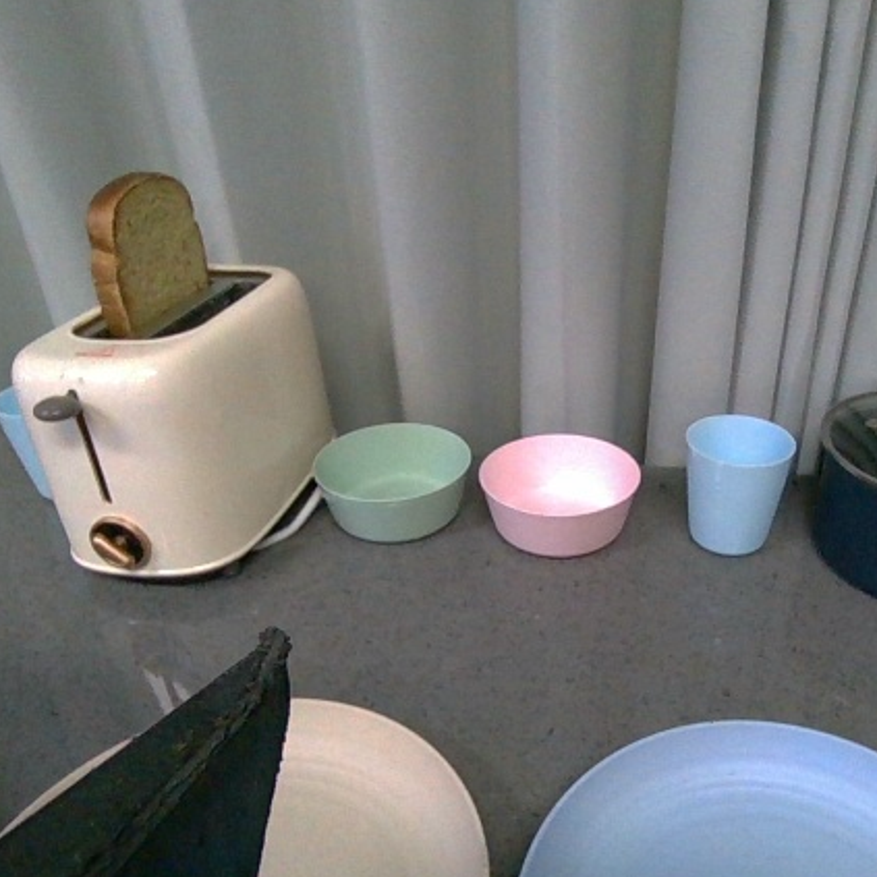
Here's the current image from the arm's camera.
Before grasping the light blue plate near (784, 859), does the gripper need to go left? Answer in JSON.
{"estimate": false}

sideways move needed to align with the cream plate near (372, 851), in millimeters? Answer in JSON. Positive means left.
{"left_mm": 92}

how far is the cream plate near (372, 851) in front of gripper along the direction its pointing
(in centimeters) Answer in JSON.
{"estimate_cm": 16.4}

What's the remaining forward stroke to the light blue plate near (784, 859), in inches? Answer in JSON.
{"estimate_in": 6.5}

